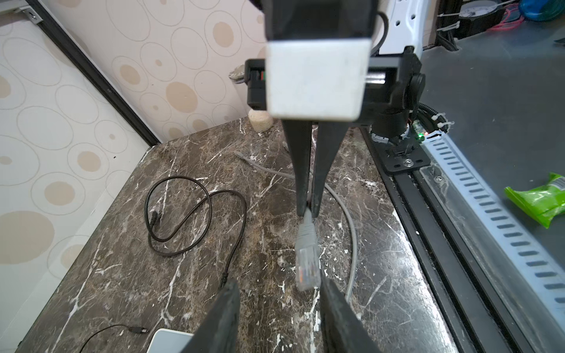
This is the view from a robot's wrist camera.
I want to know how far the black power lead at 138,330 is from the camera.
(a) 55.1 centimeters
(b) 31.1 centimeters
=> b
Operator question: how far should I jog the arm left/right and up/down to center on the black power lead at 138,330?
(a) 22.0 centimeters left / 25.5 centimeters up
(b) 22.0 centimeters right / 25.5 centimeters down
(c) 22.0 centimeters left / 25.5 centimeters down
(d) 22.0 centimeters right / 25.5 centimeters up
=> c
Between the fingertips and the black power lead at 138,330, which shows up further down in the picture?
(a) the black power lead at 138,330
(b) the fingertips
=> a
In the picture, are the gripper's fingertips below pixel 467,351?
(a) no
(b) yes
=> a
